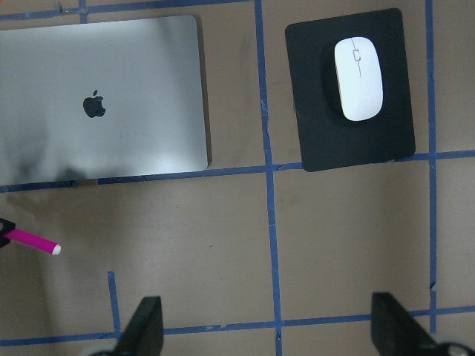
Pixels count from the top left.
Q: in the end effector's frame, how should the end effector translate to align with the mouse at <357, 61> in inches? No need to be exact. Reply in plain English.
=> To line the gripper up with the mouse at <357, 61>, it should move 6in to the right and 7in up.
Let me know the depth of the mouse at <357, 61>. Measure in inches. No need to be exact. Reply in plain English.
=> The mouse at <357, 61> sits 18in from the camera.
